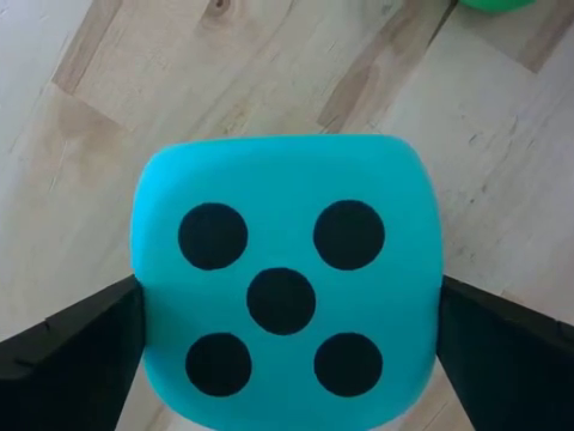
Prompt: How big is the sideways gap from the hand to the teal die, and which way? Reply in plain English.
Response: 2 mm to the left.

